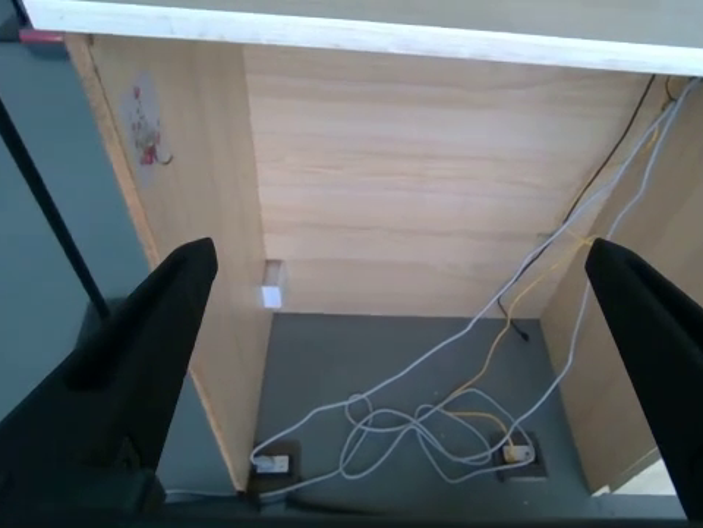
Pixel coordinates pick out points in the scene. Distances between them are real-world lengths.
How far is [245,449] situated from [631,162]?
3.210 feet

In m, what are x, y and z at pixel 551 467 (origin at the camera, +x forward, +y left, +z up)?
(1.118, -0.465, -0.474)

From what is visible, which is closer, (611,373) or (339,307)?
(611,373)

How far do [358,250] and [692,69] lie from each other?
34.51 inches

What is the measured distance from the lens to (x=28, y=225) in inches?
57.09

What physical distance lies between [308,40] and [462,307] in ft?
3.62

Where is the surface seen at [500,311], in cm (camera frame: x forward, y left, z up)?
(133.8, -40.9, -13.7)

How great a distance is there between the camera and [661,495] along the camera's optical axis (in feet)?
3.35

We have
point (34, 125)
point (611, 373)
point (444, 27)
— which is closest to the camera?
point (444, 27)

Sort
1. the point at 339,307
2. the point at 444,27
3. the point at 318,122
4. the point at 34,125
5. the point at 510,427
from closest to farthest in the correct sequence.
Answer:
the point at 444,27 < the point at 318,122 < the point at 510,427 < the point at 339,307 < the point at 34,125

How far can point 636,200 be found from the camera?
0.97 metres

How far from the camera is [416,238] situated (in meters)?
1.15

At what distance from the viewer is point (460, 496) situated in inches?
42.24

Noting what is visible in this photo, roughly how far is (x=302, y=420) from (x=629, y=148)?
35.83 inches

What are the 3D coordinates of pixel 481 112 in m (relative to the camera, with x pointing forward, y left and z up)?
(0.911, -0.240, 0.276)

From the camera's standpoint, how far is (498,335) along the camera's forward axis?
4.347 ft

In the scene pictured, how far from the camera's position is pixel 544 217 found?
1097 millimetres

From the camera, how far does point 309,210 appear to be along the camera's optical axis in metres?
1.08

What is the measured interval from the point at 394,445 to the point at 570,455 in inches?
16.45

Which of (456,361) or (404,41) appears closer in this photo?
(404,41)

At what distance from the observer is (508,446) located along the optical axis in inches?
44.66

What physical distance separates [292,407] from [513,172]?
731mm

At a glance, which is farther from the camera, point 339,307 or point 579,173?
point 339,307
